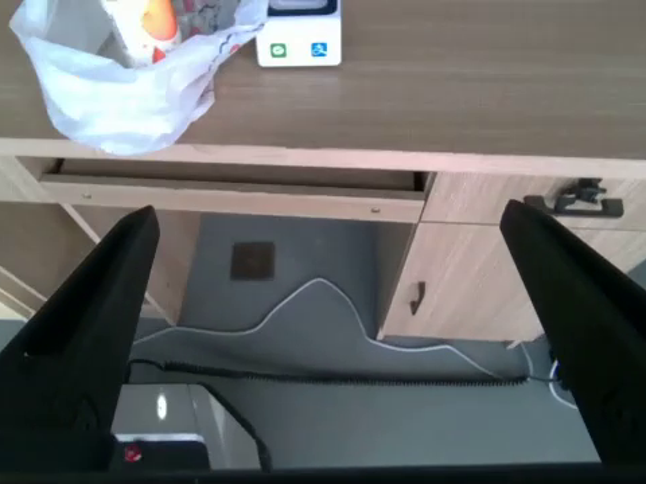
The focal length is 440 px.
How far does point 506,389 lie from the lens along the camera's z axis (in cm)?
105.8

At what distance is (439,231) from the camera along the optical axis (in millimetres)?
592

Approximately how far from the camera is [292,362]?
3.419 feet

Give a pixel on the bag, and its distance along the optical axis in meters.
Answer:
(121, 81), 0.362 meters

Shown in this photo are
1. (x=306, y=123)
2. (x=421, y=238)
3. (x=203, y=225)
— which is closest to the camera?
(x=306, y=123)

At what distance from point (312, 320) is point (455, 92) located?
0.732 metres

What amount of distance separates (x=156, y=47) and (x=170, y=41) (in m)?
0.016

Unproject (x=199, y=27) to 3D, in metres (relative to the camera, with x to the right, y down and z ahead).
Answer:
(-0.151, -0.264, 0.524)

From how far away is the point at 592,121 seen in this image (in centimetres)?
46.4

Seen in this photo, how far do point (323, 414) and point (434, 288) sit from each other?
46.0cm

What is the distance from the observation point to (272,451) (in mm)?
976

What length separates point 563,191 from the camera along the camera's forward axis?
50.4 cm

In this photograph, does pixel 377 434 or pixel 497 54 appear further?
pixel 377 434

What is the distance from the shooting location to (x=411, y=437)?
99.5 centimetres

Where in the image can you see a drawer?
[242,182]

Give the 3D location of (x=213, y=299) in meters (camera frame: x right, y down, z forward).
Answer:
(-0.282, 0.146, 1.109)

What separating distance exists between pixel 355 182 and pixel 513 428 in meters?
0.791

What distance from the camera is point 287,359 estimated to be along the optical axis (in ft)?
3.430
